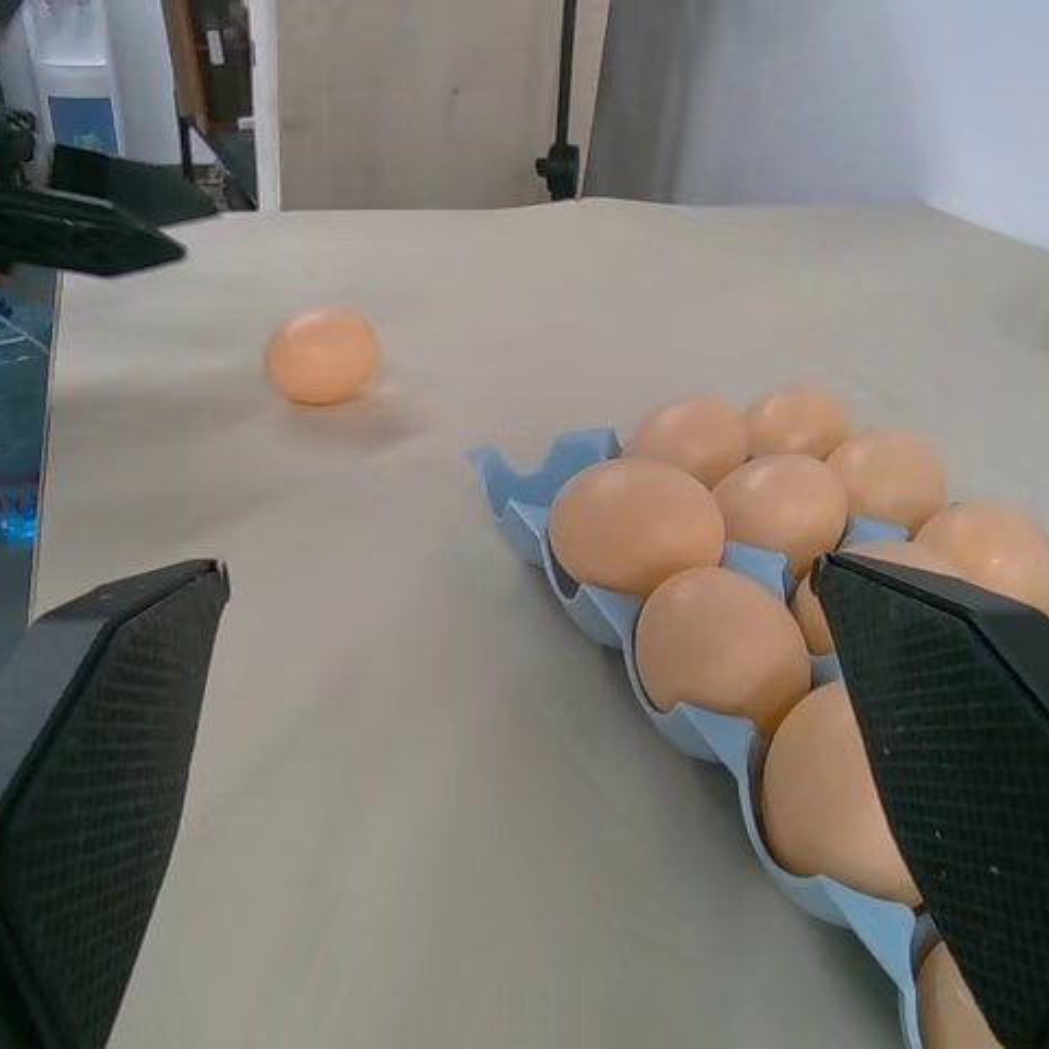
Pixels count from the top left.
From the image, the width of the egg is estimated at 0.049 m.
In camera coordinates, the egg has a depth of 0.372 m.
